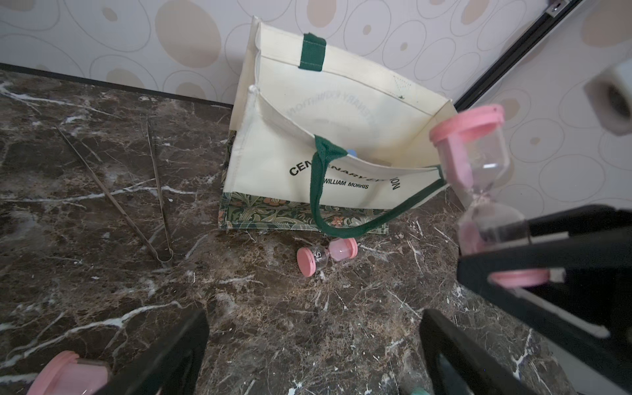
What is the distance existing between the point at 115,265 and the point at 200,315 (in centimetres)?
26.7

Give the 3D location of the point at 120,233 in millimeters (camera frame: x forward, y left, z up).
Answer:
(289, 252, -45)

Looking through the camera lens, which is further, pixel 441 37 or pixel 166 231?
pixel 441 37

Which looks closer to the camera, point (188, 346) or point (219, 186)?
point (188, 346)

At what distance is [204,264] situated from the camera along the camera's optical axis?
1.017ft

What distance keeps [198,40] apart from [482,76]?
0.751m

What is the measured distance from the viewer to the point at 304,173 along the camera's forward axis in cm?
29.1

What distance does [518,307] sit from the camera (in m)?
0.114

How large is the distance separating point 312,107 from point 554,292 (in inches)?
12.85

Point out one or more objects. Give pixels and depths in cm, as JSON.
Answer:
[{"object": "canvas bag", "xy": [341, 113], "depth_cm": 39.0}]

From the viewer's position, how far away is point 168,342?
0.073m

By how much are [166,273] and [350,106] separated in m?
0.363

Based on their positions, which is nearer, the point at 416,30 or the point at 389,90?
the point at 389,90

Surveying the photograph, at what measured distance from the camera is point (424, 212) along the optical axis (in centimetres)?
57.3

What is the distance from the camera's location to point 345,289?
37.5cm

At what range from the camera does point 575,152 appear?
1.678 feet

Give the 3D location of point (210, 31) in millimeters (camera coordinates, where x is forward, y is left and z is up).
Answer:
(405, 188, 282)

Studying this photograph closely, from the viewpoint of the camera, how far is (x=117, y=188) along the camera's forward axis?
0.314 m
